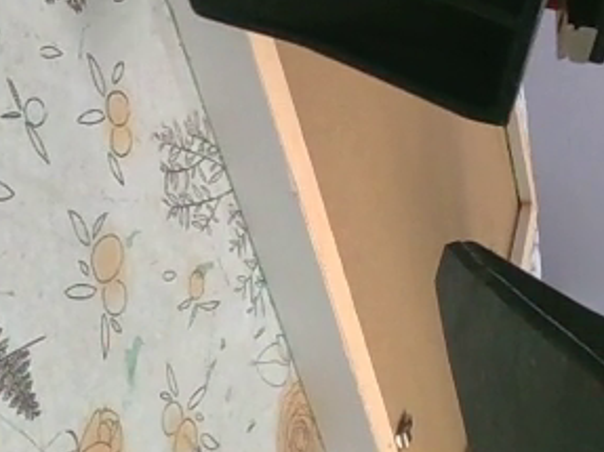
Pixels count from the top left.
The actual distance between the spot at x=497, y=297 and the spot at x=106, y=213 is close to 11.8 cm.
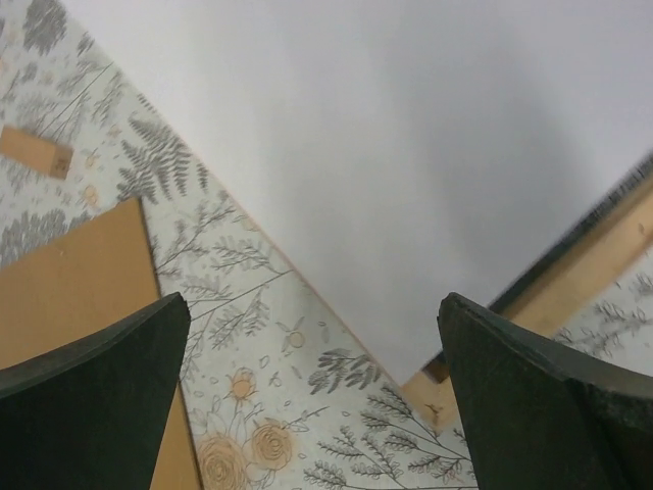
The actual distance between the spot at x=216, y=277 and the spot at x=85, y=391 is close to 19.7 cm.
